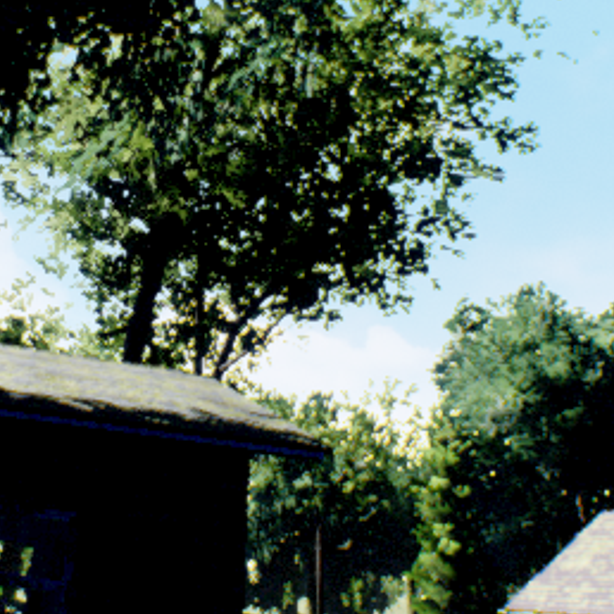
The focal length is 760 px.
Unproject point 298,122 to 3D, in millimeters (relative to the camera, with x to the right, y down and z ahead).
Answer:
(-358, -5007, 20312)

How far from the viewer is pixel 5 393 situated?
8656mm

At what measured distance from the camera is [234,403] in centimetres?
1182

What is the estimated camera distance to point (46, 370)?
11676mm

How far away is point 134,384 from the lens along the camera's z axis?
11916 millimetres

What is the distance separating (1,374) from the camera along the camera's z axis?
10.2 metres

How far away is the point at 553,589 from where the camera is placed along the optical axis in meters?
36.3

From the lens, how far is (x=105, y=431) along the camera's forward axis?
8.59 metres

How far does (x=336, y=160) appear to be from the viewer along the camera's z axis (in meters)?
27.9

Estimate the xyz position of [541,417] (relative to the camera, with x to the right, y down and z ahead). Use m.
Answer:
(19.26, 8.90, 75.08)

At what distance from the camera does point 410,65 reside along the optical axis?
2511 cm
